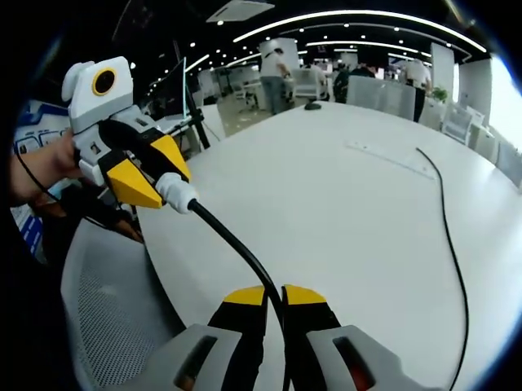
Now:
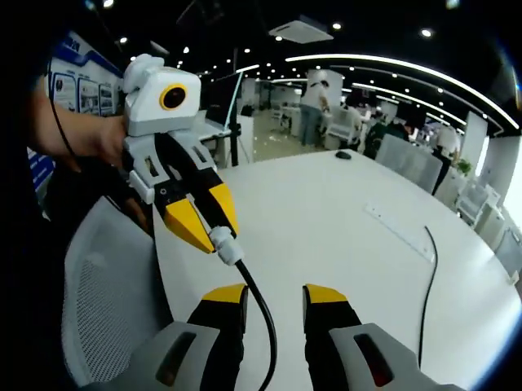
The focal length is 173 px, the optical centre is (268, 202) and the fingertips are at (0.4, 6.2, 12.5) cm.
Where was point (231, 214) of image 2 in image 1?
[177, 160]
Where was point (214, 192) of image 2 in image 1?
[156, 145]
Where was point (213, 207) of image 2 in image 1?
[157, 159]
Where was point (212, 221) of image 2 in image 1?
[157, 173]
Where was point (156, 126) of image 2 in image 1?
[96, 115]
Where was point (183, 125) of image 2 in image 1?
[122, 105]
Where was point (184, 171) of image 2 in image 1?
[126, 140]
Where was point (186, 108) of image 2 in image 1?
[120, 88]
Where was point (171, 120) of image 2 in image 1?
[109, 104]
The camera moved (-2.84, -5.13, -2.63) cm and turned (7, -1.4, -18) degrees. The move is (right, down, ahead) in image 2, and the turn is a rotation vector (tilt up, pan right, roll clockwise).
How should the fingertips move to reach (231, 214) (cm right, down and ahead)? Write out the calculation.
In image 1: (177, 160)
Lens distortion: too large to triangulate
Depth: about 15.1 cm
Right of the camera: about -3.4 cm
Down from the camera: about 1.1 cm
Offset = (right, down, depth) - fingertips = (-3.4, 1.1, 15.1) - (0.4, 6.2, 12.5) = (-3.8, -5.1, 2.6) cm
Between the fingers? no
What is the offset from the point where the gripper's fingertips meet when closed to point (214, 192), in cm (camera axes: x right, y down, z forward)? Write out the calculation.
In image 1: (156, 145)
Lens distortion: too large to triangulate
Depth: about 15.1 cm
Right of the camera: about -5.0 cm
Down from the camera: about -0.9 cm
Offset = (right, down, depth) - fingertips = (-5.0, -0.9, 15.1) - (0.4, 6.2, 12.5) = (-5.4, -7.1, 2.6) cm
Between the fingers? no
